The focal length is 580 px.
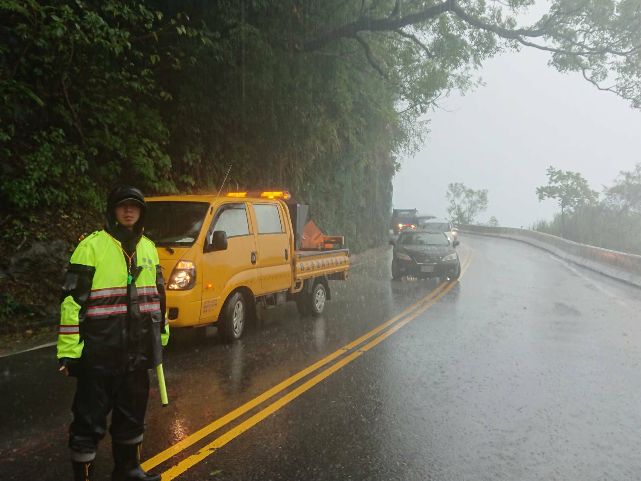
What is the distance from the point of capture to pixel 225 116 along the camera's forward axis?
14.8 meters

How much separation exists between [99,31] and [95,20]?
0.24 metres

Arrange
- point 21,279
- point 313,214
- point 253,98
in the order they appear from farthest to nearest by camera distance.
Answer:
point 313,214 → point 253,98 → point 21,279

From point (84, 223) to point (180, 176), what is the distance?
336 cm

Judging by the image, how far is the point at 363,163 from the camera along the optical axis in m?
26.7

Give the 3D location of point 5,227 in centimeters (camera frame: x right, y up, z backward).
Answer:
(-536, 22, -990)

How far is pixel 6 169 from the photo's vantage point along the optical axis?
10211 millimetres

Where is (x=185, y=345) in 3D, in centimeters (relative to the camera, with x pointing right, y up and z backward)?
(-190, -148, -820)

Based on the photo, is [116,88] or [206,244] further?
[116,88]

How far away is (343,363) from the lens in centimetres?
729

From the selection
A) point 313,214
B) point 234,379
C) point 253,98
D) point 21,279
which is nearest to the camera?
point 234,379

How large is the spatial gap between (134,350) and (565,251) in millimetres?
29439

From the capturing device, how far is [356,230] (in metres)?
28.7

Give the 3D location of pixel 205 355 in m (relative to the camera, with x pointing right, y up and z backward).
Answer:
(-1.50, -1.50, -7.57)

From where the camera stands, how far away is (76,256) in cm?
354

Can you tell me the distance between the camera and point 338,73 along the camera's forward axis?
1630 cm

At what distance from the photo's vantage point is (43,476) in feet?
13.2

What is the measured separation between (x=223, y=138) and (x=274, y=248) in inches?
268

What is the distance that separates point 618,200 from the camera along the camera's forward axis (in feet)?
172

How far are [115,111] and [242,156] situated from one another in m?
4.43

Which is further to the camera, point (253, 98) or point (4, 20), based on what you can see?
point (253, 98)

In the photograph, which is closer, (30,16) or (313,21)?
(30,16)

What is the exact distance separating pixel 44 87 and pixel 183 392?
809 cm
